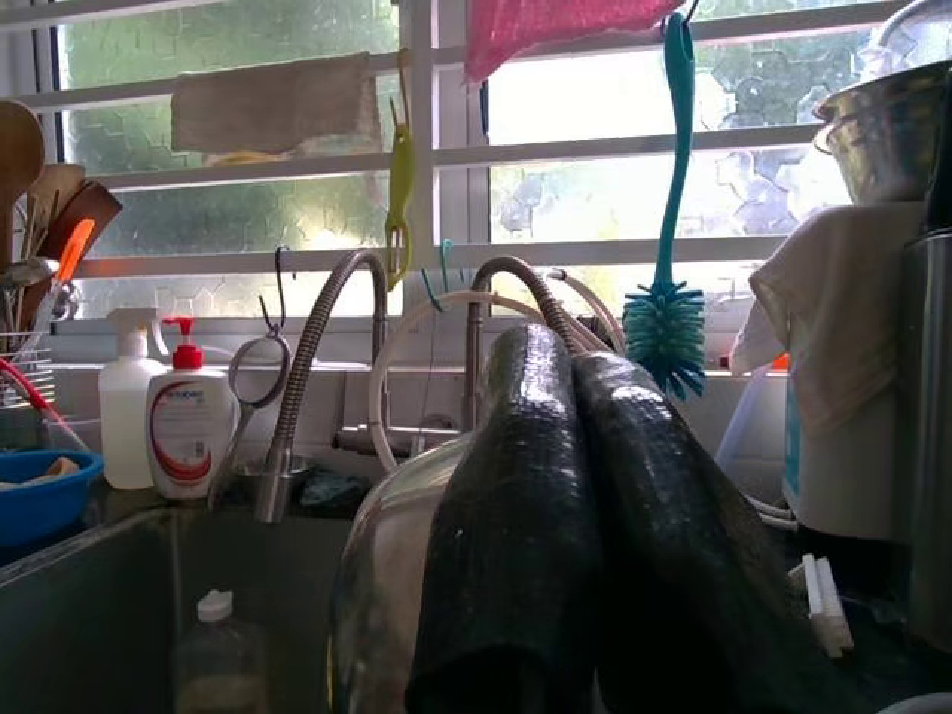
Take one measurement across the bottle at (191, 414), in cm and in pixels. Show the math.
True span ≈ 18.7 cm
Edges: (191, 319), (191, 499)
Span in pixels = 499 - 319 = 180 px
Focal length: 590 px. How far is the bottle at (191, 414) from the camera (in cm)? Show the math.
Distance from the camera = focal length × true span / span in pixels = 590 × 18.7 / 180 = 61.3 cm
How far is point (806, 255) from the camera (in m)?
0.420
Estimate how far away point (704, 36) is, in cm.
58.3
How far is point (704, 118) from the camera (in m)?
0.626
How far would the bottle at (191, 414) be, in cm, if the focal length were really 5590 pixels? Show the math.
Distance from the camera = focal length × true span / span in pixels = 5590 × 18.7 / 180 = 580.7 cm
